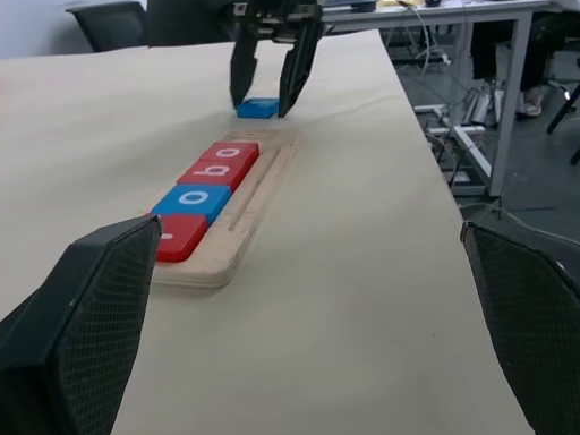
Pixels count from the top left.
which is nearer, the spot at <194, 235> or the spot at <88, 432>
The spot at <88, 432>

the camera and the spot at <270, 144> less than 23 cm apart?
No

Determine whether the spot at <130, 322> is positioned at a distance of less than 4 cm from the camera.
No

